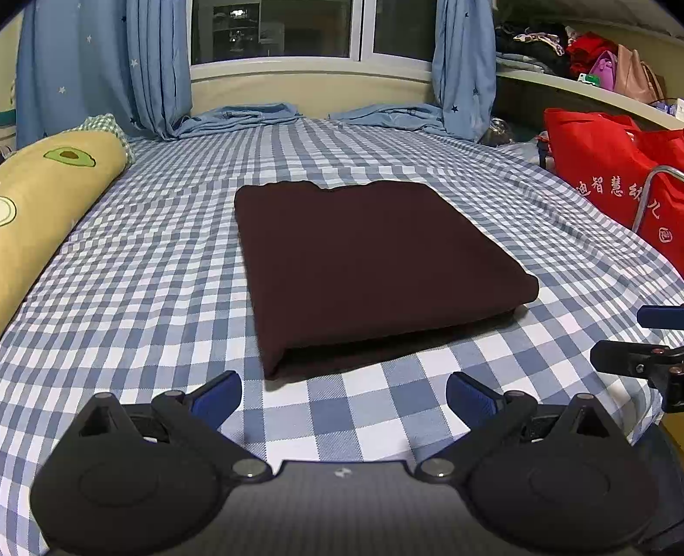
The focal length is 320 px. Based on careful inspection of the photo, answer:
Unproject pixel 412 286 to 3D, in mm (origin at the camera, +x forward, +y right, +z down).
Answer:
(268, 60, 7)

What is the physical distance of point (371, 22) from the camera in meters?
1.179

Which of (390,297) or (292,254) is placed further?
(292,254)

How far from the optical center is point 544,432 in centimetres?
7.8

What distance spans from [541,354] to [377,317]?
16.8cm

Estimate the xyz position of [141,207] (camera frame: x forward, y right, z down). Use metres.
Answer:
(0.498, -0.369, -0.135)

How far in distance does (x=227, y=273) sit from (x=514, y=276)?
0.298 m

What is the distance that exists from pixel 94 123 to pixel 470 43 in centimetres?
144.9

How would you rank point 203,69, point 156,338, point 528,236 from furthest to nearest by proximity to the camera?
point 203,69 > point 528,236 > point 156,338

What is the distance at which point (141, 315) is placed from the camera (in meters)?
0.274

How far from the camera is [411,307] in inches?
9.66

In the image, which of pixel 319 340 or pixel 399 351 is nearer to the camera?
pixel 319 340

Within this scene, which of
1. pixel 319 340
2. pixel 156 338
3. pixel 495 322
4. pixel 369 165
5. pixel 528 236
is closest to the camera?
pixel 319 340

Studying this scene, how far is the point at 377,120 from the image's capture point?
1.251m

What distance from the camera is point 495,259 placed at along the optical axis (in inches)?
11.82

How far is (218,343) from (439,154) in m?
0.858

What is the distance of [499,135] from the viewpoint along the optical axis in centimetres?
114.7

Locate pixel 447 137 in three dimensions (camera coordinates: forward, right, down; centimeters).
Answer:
(111.5, 40.4, -55.1)

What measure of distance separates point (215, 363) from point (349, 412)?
11.2cm

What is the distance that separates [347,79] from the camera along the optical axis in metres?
1.271

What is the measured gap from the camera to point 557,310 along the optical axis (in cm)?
30.6

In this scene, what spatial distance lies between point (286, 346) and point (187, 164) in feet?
2.326

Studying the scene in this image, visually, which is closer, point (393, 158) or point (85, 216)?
point (85, 216)
